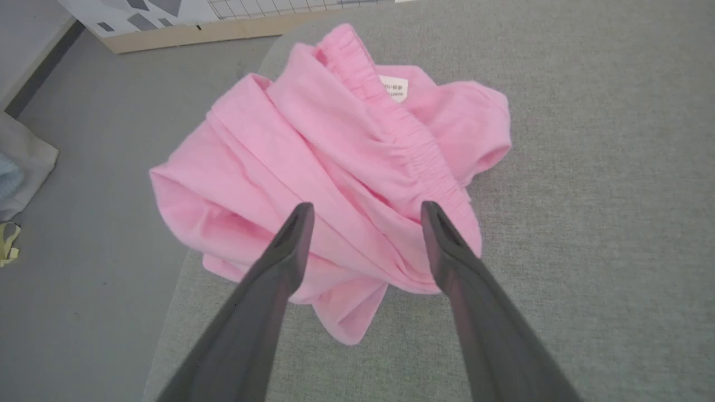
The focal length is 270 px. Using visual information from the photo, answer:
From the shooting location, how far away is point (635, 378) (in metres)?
0.110

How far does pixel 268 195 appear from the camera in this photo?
12.5 centimetres

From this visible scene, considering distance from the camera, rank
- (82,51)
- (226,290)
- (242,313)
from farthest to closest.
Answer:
(82,51) > (226,290) > (242,313)

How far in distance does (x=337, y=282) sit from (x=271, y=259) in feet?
0.190

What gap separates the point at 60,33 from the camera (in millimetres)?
1160

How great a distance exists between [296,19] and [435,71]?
80.1cm

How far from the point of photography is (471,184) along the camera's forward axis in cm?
16.2

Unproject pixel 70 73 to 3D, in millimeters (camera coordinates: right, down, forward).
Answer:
(-1261, -510, 1141)

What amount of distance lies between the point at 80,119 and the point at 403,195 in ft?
4.536

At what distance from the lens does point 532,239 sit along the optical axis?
0.141m

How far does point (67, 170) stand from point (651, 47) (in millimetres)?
1372

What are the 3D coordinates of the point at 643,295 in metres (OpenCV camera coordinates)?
(0.135, 0.050, 0.120)

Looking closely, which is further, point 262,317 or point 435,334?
point 435,334

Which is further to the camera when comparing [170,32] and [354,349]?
[170,32]

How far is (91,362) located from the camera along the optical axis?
0.599 meters

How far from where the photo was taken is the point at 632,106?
156 mm

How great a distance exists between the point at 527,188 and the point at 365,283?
4.13 inches

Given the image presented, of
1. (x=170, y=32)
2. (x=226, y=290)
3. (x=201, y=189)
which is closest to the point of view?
(x=201, y=189)

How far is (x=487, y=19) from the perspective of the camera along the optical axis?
0.218 meters

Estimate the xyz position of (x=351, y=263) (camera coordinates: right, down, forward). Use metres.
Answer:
(-0.002, 0.033, 0.122)

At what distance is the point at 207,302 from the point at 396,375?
0.447 ft

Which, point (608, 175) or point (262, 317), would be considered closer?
point (262, 317)

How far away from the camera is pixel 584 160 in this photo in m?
0.150
